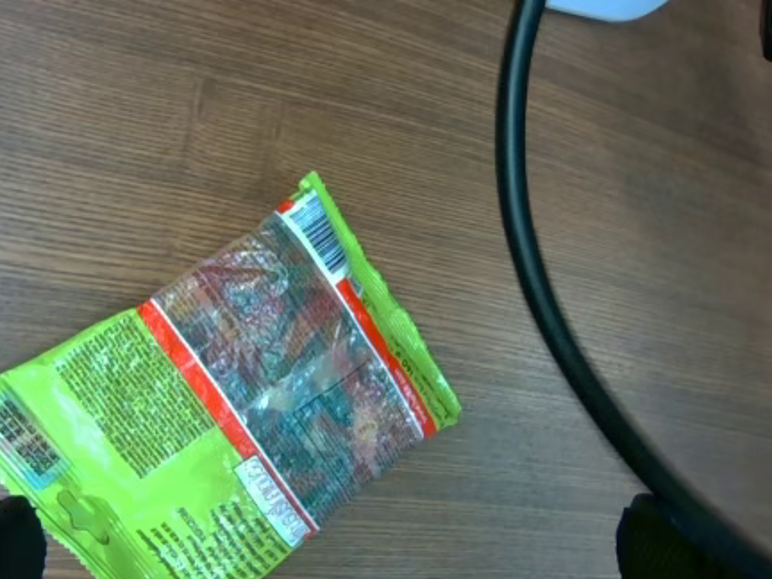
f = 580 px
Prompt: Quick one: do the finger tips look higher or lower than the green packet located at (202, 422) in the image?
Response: lower

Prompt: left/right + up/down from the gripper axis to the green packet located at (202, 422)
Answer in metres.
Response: 0.056 to the left, 0.074 down

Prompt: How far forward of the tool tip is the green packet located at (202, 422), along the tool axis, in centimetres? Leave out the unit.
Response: 13.2

